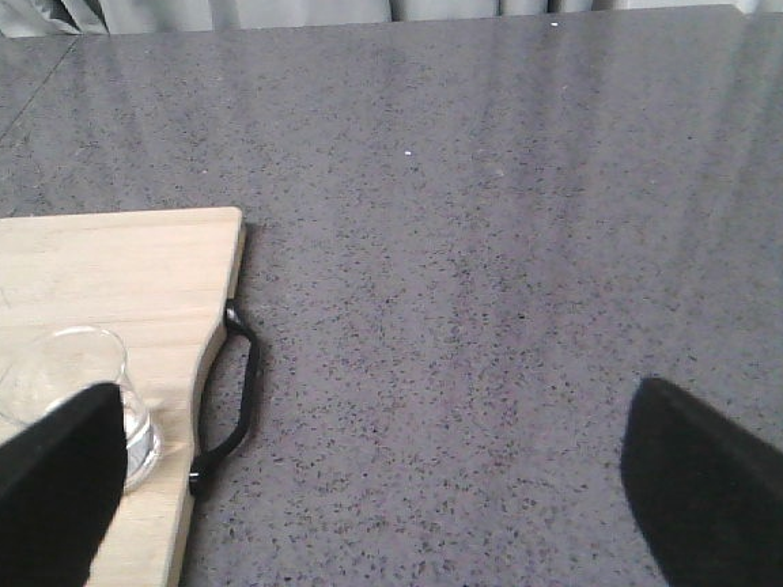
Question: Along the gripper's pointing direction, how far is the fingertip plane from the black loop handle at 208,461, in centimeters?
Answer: About 14.8 centimeters.

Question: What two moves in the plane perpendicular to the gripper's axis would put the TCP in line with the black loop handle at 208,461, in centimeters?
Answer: Left by 7.8 centimeters, then down by 12.3 centimeters.

